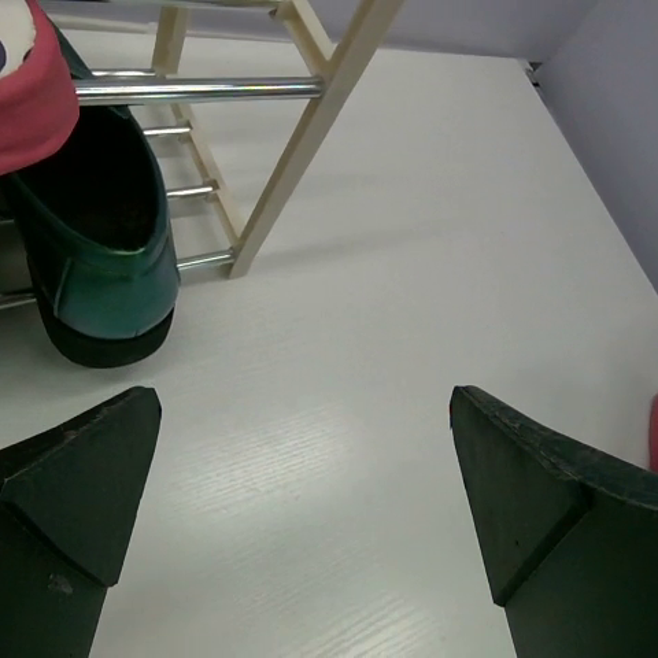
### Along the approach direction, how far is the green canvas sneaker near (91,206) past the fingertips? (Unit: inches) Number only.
5.6

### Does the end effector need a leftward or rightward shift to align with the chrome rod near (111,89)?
left

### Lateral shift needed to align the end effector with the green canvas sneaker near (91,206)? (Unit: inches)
left by 4.5

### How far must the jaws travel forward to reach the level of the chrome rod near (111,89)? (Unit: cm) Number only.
12.0

